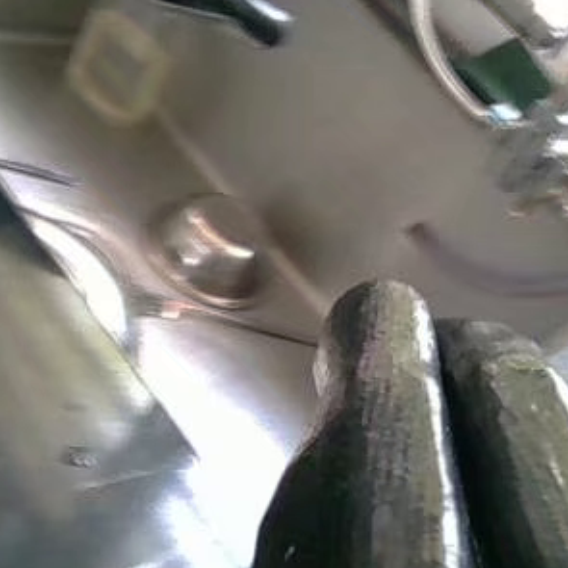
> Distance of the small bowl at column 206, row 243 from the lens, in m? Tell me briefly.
Measured from the camera, the small bowl at column 206, row 243 is 0.625 metres away.
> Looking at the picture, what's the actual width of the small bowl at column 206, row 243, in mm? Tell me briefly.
The width of the small bowl at column 206, row 243 is 100 millimetres.
